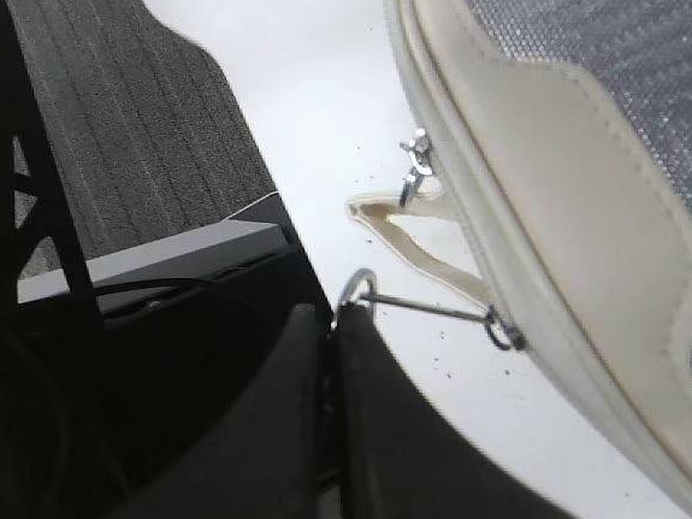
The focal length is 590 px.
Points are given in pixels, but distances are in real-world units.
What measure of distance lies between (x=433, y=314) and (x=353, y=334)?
0.158 m

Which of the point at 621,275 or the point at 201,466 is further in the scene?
the point at 621,275

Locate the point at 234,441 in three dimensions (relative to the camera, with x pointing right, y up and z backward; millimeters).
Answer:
(-14, -23, -75)

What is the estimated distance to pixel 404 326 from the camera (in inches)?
10.30

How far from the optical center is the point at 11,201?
32.4 centimetres

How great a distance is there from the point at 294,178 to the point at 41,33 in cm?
120.7

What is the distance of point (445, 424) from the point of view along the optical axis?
8.0 cm

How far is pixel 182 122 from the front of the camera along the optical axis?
3.649ft

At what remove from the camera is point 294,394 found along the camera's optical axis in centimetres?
8.6

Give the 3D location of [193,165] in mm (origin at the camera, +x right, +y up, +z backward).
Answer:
(-289, 177, -1105)

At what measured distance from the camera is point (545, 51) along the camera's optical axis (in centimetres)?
11.7

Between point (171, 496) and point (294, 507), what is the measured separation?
0.044ft

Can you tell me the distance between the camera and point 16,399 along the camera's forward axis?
300mm

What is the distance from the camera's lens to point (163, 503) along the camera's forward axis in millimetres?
62

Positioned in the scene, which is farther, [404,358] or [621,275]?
[404,358]

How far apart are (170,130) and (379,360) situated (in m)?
1.112

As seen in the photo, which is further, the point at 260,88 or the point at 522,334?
the point at 260,88
